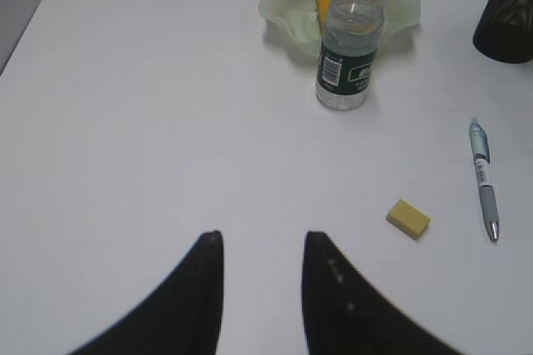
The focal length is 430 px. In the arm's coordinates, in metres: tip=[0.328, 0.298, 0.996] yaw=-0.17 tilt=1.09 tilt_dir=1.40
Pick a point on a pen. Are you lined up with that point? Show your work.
Pen: pixel (483, 181)
Going straight down, the gripper lands: below the image
Error right in the image ≈ 0.215 m
Error up in the image ≈ 0.197 m
Image right, in the arm's axes = (cos(yaw), sin(yaw)) = (cos(-0.17), sin(-0.17)) = (0.986, -0.169)
Image up, in the arm's axes = (-sin(yaw), cos(yaw)) = (0.169, 0.986)
Move = error right · image right + error up · image up = 0.215 · (0.986, -0.169) + 0.197 · (0.169, 0.986) = (0.245, 0.158) m
New position = tip + move = (0.328, 0.298) + (0.245, 0.158) = (0.573, 0.456) m
Length of the move = √(0.245² + 0.158²) = 0.292 m
Lined up (within 0.02 m)? 0.292 ≥ 0.02, so no
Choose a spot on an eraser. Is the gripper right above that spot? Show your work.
Eraser: pixel (408, 218)
Going straight down, the gripper lands: below the image
Error right in the image ≈ 0.135 m
Error up in the image ≈ 0.155 m
Image right, in the arm's axes = (cos(yaw), sin(yaw)) = (cos(-0.17), sin(-0.17)) = (0.986, -0.169)
Image up, in the arm's axes = (-sin(yaw), cos(yaw)) = (0.169, 0.986)
Move = error right · image right + error up · image up = 0.135 · (0.986, -0.169) + 0.155 · (0.169, 0.986) = (0.159, 0.130) m
New position = tip + move = (0.328, 0.298) + (0.159, 0.130) = (0.487, 0.428) m
Length of the move = √(0.159² + 0.130²) = 0.205 m
Lined up (within 0.02 m)? 0.205 ≥ 0.02, so no
